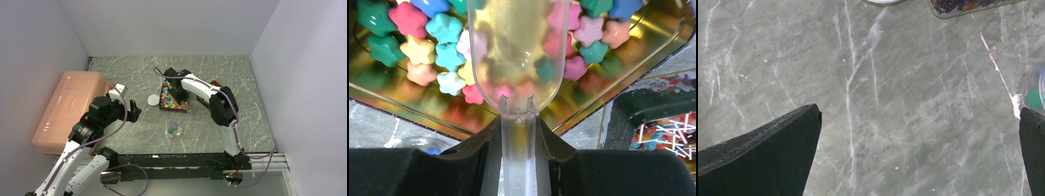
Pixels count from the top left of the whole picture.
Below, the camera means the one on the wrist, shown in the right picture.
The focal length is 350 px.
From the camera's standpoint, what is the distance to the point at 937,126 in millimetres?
374

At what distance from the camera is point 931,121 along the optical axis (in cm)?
37.4

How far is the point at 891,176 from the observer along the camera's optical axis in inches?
14.41

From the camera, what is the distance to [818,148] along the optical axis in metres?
0.369

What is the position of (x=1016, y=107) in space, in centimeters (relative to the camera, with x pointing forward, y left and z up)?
(37.8, -16.4, -1.2)

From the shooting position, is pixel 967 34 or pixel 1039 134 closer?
pixel 1039 134

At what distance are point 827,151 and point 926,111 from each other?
110mm

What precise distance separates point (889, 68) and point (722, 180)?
0.988ft

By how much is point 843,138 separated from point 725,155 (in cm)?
27.4

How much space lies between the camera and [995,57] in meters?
0.386

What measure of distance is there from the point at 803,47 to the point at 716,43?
8.5 centimetres

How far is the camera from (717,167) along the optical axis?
0.297 ft

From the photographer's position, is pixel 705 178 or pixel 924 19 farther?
pixel 924 19

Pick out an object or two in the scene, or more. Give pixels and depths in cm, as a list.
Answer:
- table (792, 81): 37.8 cm

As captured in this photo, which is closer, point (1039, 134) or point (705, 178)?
point (705, 178)

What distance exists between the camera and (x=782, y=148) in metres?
0.122

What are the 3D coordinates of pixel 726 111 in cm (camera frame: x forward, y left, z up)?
(37.3, 13.9, -1.2)

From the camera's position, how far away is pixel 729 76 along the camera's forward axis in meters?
0.378
